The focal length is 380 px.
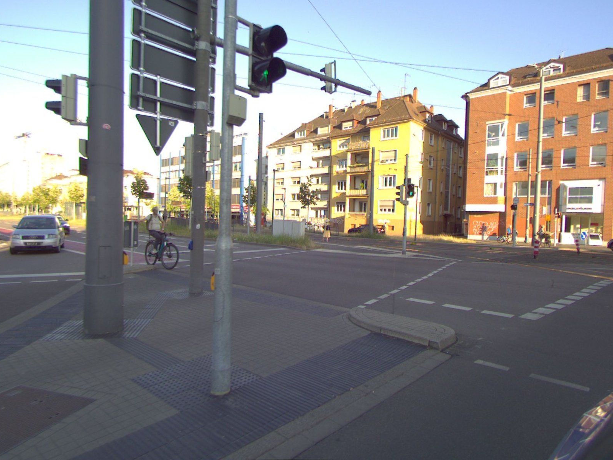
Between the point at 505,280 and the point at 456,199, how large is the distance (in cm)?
5490

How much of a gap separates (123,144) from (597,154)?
55209 mm

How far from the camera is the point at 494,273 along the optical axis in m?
11.4

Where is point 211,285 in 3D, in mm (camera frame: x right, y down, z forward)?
(-2131, 1191, 8465)

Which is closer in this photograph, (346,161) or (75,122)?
(75,122)

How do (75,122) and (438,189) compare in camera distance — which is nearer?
(75,122)

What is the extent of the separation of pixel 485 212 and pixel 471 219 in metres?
1.74

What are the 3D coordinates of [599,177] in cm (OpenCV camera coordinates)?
(2909, -503, 3904)

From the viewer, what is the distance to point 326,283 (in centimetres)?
903

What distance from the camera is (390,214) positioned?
172 feet

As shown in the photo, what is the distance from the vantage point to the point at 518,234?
4050 cm

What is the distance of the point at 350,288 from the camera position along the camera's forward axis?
337 inches

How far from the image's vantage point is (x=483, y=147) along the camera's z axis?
45.0 meters

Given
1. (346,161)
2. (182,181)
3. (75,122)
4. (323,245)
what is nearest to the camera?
(75,122)

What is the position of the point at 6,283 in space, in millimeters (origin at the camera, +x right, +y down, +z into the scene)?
(-6734, 1153, 8258)

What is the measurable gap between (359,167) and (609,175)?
2826 cm

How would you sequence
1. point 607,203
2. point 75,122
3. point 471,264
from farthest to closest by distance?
1. point 607,203
2. point 471,264
3. point 75,122

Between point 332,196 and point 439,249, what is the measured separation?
138 ft

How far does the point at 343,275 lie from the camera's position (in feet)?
34.6

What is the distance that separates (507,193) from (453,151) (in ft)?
58.5

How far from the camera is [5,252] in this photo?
1539 cm

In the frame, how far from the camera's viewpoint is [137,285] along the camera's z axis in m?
8.25

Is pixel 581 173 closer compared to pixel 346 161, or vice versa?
pixel 581 173
